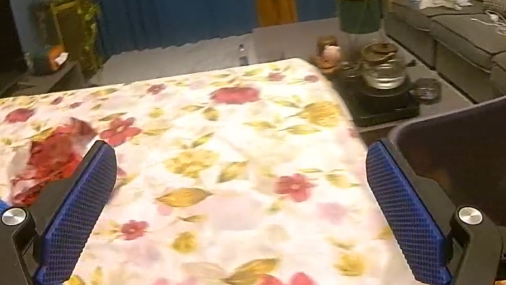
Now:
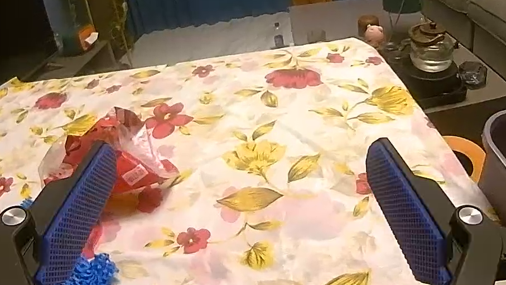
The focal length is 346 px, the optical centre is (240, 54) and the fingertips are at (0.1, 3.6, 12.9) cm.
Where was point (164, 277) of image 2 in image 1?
[108, 259]
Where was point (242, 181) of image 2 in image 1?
[178, 183]
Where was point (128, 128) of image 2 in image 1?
[83, 137]
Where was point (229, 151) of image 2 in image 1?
[170, 158]
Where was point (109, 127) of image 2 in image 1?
[64, 133]
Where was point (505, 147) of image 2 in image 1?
[419, 153]
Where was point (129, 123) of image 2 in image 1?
[83, 132]
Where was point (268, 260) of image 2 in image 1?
[193, 246]
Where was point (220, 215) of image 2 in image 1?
[157, 210]
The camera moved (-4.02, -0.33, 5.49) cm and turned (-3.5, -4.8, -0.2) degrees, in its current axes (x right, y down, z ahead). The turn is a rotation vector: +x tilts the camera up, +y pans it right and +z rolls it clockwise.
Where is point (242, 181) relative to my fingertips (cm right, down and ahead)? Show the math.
Same point in image 1: (178, 183)
Lens distortion: too large to triangulate
Estimated depth ~ 31.8 cm
Right of the camera ~ 0.2 cm
Down from the camera ~ 12.3 cm
From the fingertips = (right, down, depth) - fingertips = (0.2, 12.3, 31.8) - (0.1, 3.6, 12.9) = (0.1, 8.7, 18.9) cm
Between the fingers? no
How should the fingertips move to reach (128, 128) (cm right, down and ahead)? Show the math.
Same point in image 1: (83, 137)
Lens distortion: too large to triangulate
Estimated depth ~ 32.7 cm
Right of the camera ~ -11.1 cm
Down from the camera ~ 7.4 cm
From the fingertips = (right, down, depth) - fingertips = (-11.1, 7.4, 32.7) - (0.1, 3.6, 12.9) = (-11.2, 3.8, 19.8) cm
Between the fingers? no
